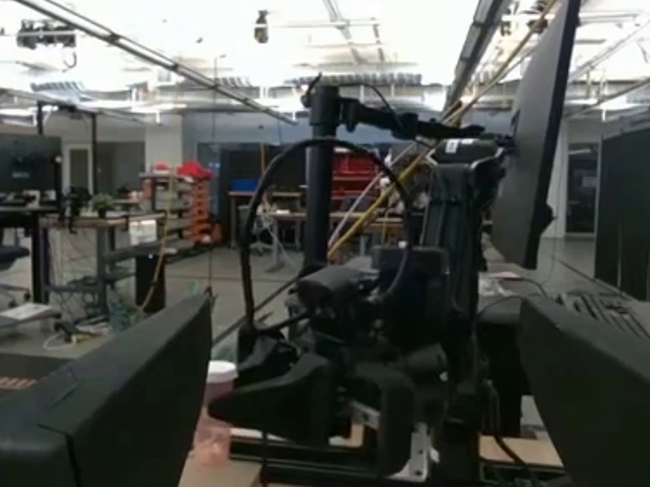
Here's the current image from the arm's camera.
Input: Distance the end effector must still advance to draw even with the white cap at (x=226, y=370)?
Output: 22 centimetres.
Input: Please give the horizontal and the vertical move that line up the jaws with the white cap at (x=226, y=370).
Output: Left: 7 centimetres and down: 17 centimetres.
